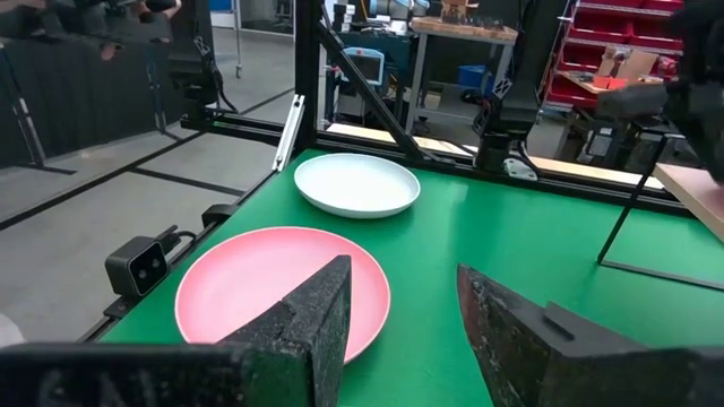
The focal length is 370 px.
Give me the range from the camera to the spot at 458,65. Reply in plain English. The depth is 2.84 m.
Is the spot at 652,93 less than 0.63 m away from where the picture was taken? yep
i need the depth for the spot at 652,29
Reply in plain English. I'd say 2.99 m.
